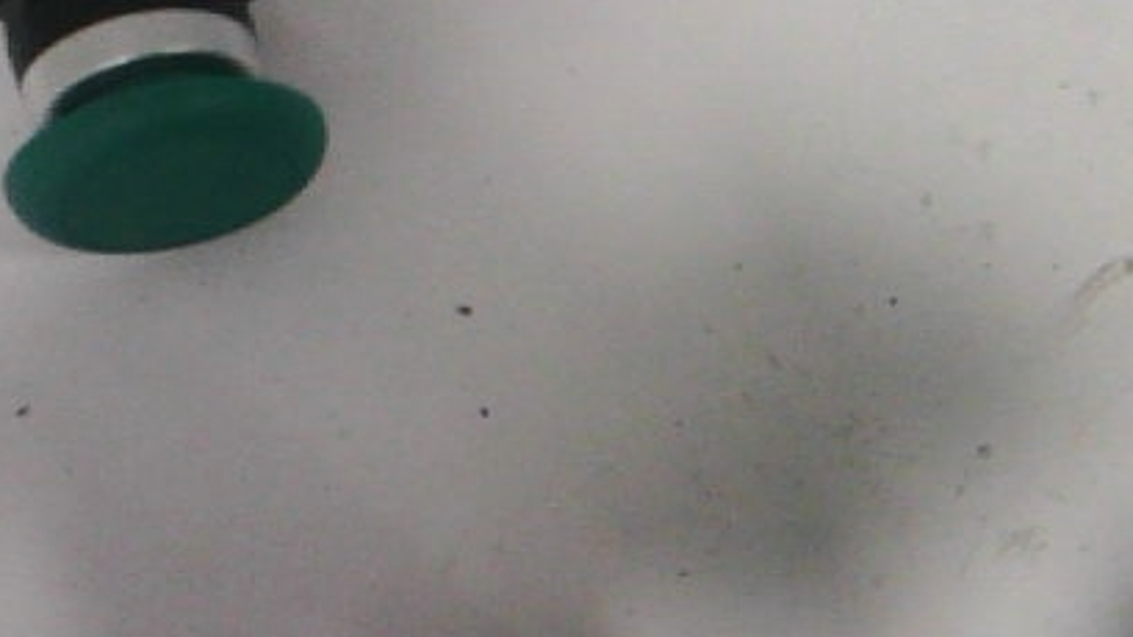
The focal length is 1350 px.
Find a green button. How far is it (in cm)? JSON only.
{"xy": [170, 156], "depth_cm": 17.1}
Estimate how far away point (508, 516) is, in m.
0.19
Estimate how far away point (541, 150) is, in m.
0.19
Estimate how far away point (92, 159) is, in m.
0.17
